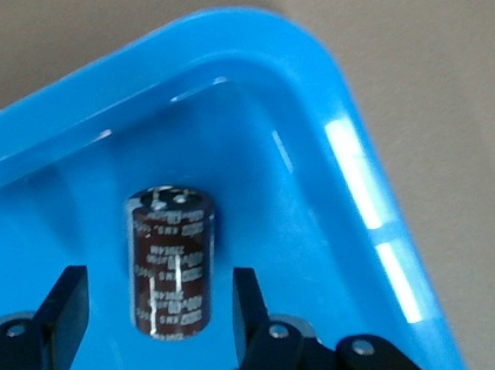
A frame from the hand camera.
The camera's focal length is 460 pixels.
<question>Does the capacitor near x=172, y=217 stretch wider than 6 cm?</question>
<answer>No</answer>
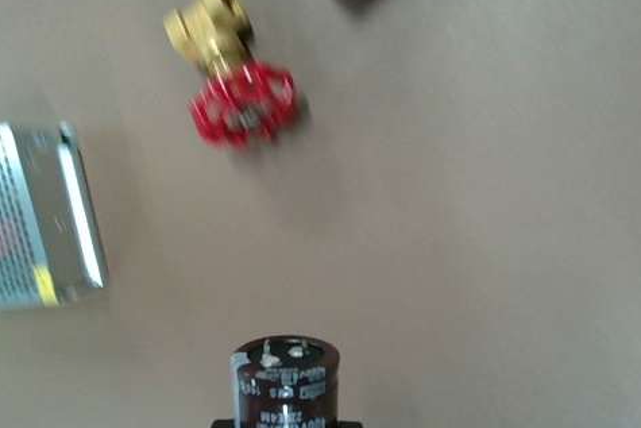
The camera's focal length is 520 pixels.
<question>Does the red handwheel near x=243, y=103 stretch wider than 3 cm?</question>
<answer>Yes</answer>
